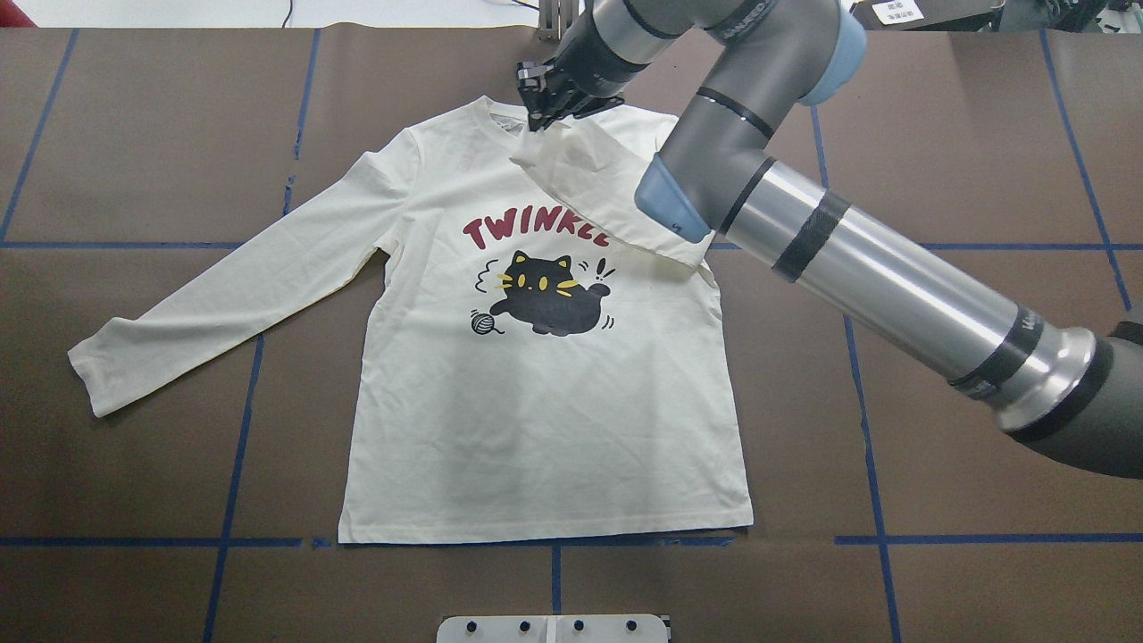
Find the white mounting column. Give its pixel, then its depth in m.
(605, 628), 0.709 m
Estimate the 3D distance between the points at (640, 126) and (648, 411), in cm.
45.0
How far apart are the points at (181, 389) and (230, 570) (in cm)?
24.6
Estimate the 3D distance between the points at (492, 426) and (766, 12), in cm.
55.4
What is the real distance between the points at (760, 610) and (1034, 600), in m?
0.326
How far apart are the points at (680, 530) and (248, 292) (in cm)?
65.9
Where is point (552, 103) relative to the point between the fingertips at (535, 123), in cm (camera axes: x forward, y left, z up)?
-6.9, -2.2, -0.1
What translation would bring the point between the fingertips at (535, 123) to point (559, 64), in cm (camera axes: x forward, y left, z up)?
-12.6, -3.1, 1.5
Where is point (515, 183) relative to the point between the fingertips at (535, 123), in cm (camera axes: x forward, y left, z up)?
21.7, 4.3, -2.0
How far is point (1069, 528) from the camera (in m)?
0.769
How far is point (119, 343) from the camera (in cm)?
83.1
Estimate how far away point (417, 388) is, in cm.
82.2
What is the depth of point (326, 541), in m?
0.754
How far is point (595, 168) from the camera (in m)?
0.832
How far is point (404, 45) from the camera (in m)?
1.026
